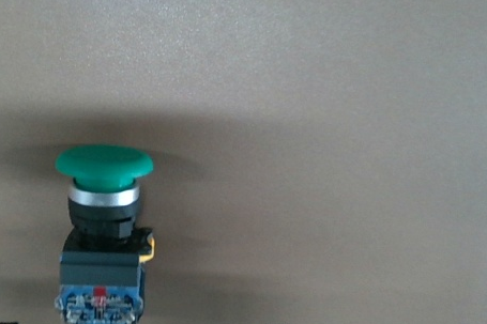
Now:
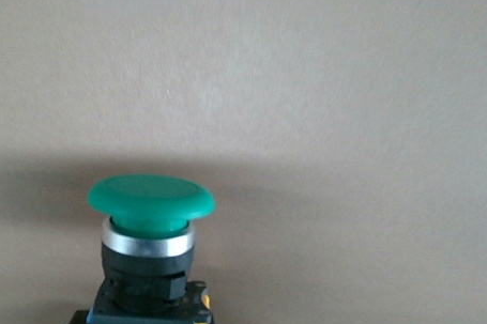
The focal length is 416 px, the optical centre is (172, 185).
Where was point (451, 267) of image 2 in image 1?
[374, 171]
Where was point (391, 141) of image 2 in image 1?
[321, 41]
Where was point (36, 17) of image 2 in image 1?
out of view
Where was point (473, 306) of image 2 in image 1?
[392, 209]
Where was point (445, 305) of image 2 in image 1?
[367, 208]
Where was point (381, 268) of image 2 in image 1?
[307, 171]
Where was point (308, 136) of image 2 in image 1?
[239, 33]
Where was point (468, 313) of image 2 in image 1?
[387, 216]
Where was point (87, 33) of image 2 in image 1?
out of view
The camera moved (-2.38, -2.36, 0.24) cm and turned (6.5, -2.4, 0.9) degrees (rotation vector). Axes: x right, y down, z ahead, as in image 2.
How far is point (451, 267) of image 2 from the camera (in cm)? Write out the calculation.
Match in image 1: (374, 171)
Lens distortion: small
Corrected for the turn = (374, 171) rotated by (-6.5, 2.4, -0.9) degrees = (397, 215)
Disparity in x = 397 - 451 = -54 px
Pixels from centre = 397 - 172 = 225 px
Depth = (focal length * move right - pixels from centre * move ahead) / disparity = (416 * (-2.38) - 225 * 0.24) / (-54) = (-990.08 - 54) / (-54) = -1044.08 / (-54) = 19.3 cm
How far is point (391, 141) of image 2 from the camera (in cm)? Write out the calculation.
Match in image 1: (321, 41)
Lens distortion: small
Corrected for the turn = (321, 41) rotated by (-6.5, 2.4, -0.9) degrees = (334, 88)
Disparity in x = 334 - 391 = -57 px
Pixels from centre = 334 - 172 = 162 px
Depth = (focal length * move right - pixels from centre * move ahead) / disparity = (416 * (-2.38) - 162 * 0.24) / (-57) = (-990.08 - 38.88) / (-57) = -1028.96 / (-57) = 18.1 cm
